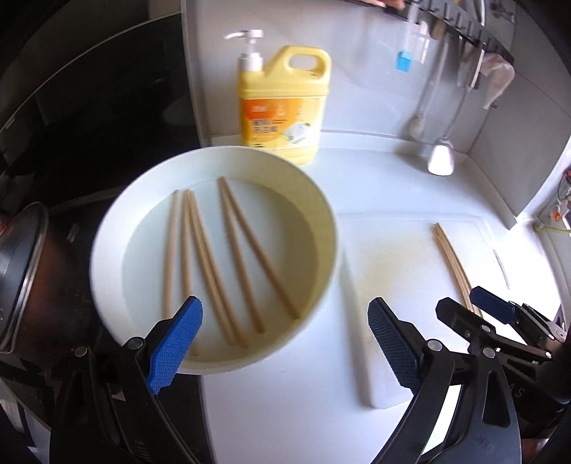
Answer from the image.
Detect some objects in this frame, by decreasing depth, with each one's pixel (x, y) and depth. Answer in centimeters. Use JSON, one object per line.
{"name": "metal ladle", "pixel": [441, 161], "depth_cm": 40.6}
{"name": "yellow detergent bottle", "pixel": [282, 105], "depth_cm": 28.2}
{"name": "white cutting board", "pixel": [400, 260], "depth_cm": 28.2}

